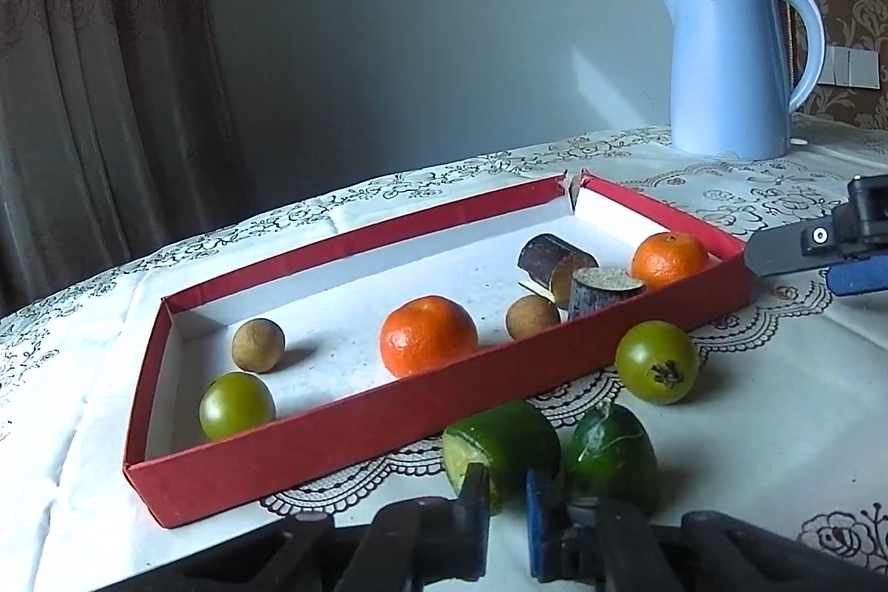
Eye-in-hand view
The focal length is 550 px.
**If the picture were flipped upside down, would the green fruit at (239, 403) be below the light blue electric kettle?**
no

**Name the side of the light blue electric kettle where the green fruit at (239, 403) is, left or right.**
left

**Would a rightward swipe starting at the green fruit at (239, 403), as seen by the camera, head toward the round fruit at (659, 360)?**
yes

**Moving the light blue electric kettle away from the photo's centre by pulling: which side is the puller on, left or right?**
right

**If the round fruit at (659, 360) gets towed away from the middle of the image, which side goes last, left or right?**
left

